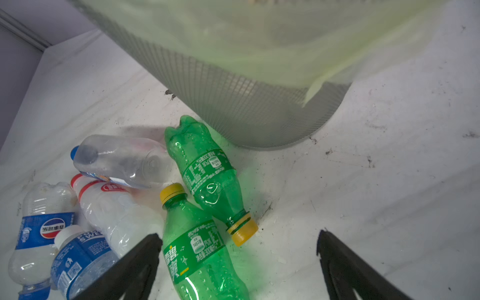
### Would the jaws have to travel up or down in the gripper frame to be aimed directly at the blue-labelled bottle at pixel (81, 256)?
down

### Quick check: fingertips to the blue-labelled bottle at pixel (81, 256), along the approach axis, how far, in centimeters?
around 6.0 cm

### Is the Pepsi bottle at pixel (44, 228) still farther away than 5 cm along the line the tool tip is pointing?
yes

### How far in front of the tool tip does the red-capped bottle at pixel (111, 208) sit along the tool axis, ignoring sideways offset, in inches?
around 3.7 in

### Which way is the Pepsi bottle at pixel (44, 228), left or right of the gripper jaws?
left

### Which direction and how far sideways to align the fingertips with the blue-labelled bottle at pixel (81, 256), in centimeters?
left by 18.8 cm

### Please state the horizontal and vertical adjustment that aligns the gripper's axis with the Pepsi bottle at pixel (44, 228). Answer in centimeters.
left by 28.6 cm, down by 12.4 cm

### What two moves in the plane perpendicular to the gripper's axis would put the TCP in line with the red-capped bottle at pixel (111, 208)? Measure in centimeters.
left by 16.1 cm, down by 7.3 cm

